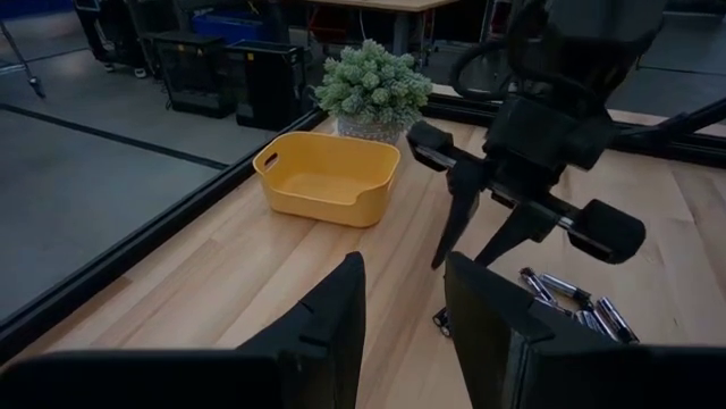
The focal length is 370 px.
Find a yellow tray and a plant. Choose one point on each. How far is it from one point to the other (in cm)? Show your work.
Yellow tray: at (326, 172), depth ≈ 47.9 cm
Plant: at (371, 91), depth ≈ 46.2 cm
Gap across the image ≈ 11.6 cm
Depth gap = 47.9 - 46.2 = 1.7 cm
Distance = sqrt(gap across the image^2 + depth gap^2) = sqrt(11.6^2 + 1.7^2) = 11.7 cm
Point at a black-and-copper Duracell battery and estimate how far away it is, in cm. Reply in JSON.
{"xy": [626, 333], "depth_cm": 28.6}
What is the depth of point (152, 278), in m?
0.343
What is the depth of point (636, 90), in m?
3.021
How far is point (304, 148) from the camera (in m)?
0.468
